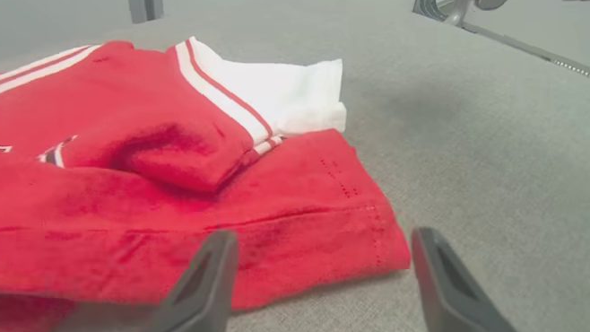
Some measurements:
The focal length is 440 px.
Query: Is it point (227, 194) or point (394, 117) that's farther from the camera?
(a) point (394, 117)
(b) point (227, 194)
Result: a
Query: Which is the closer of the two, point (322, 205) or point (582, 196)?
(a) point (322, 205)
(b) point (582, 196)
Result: a
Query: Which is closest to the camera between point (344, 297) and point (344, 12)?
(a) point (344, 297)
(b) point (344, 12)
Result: a
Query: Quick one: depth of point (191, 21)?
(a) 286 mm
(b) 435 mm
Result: b
